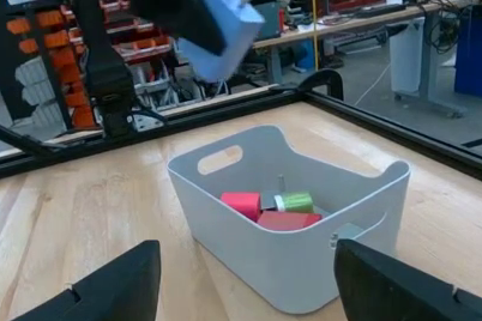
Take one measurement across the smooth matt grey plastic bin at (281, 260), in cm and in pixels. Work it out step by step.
Physical size: about 19.8 cm
Edge pixels: (175, 190), (392, 250)
Apparent size = sqrt((392 - 175)^2 + (250 - 190)^2) = 225 px
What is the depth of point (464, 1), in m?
2.45
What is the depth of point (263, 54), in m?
2.71
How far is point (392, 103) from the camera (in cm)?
325.0
